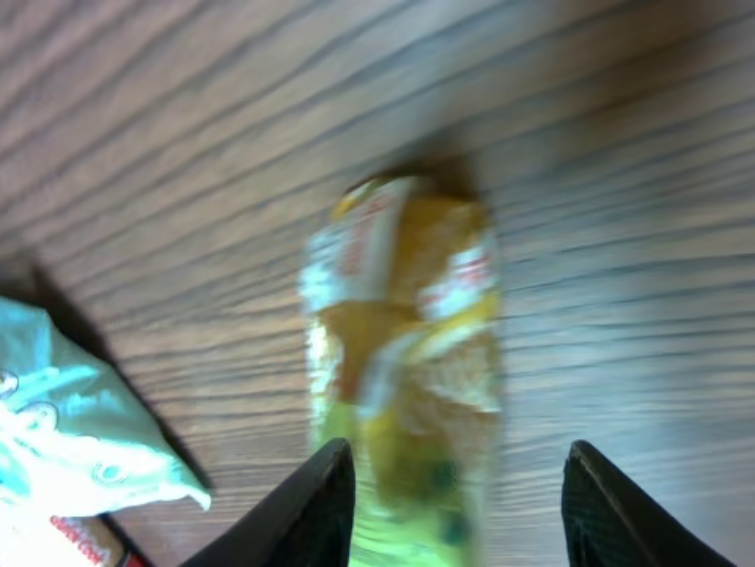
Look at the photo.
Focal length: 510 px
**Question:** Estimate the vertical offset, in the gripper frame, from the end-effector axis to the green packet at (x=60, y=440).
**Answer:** down by 5.0 cm

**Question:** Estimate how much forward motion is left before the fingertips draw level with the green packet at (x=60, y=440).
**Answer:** approximately 6.1 cm

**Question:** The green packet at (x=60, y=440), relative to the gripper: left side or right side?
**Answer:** left

